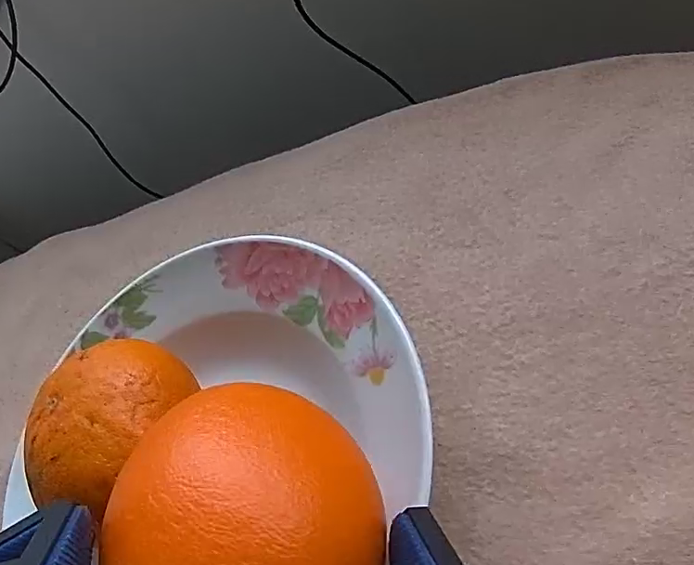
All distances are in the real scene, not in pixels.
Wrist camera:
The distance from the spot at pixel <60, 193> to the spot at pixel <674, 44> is 22 inches.
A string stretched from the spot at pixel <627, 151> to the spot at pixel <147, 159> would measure 15 inches.
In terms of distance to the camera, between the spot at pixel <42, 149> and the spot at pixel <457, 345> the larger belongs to the spot at pixel <42, 149>.
